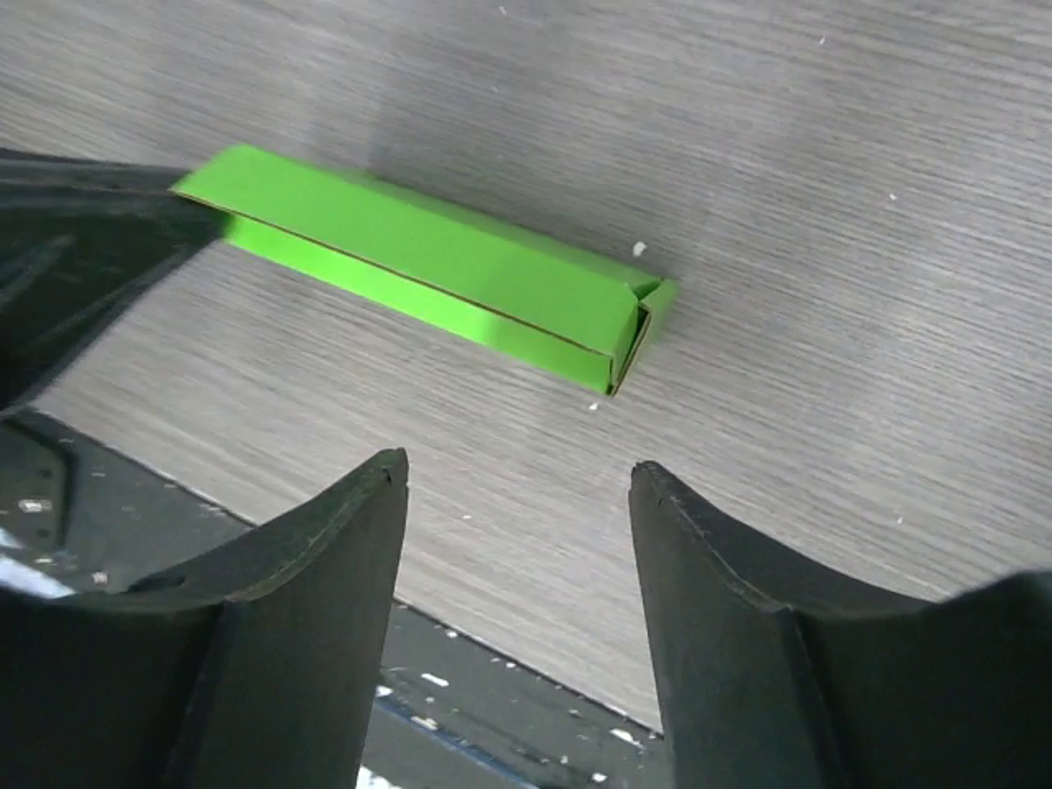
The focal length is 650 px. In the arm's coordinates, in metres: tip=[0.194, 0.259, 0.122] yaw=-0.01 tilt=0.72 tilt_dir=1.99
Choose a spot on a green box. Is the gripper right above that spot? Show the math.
Green box: pixel (571, 311)
Spot straight below the gripper: (615, 381)
Error right in the picture ≈ 0.009 m, ignoring height (the point only appears left of the landing spot because of the viewpoint)
Error up in the picture ≈ 0.035 m
Picture right, in the arm's axes = (cos(yaw), sin(yaw)) = (cos(-0.01), sin(-0.01)) = (1.000, -0.010)
Picture up, in the arm's axes = (-sin(yaw), cos(yaw)) = (0.010, 1.000)
Move = error right × picture right + error up × picture up = 0.009 × (1.000, -0.010) + 0.035 × (0.010, 1.000) = (0.009, 0.035) m
Target = tip + move = (0.194, 0.259) + (0.009, 0.035) = (0.203, 0.294) m
Distance to move = √(0.009² + 0.035²) = 0.036 m
Lined up (within 0.02 m)? 0.036 ≥ 0.02, so no
